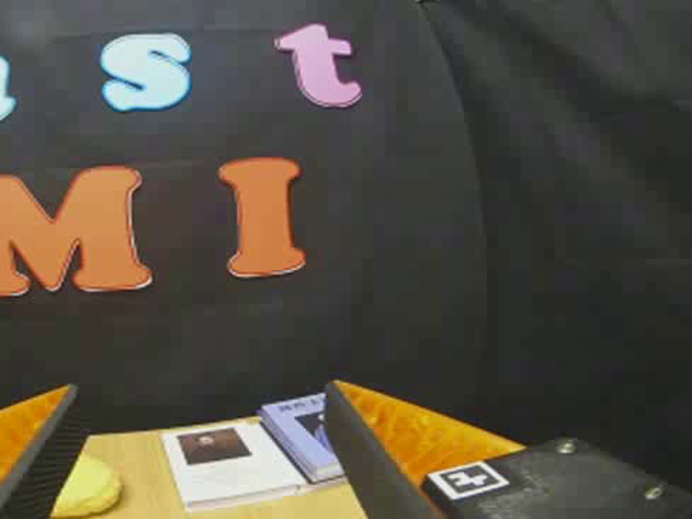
Which one's nearer, the white book @ x=228, y=464 or the spot at x=469, y=335?
A) the white book @ x=228, y=464
B) the spot at x=469, y=335
A)

What's the depth to the blue book @ x=309, y=433?
A) 0.762 m
B) 1.592 m
A)

I want to know how far the spot at x=89, y=191 is from the camera.
A) 0.466 m
B) 1.242 m
C) 0.761 m
D) 2.028 m
C)

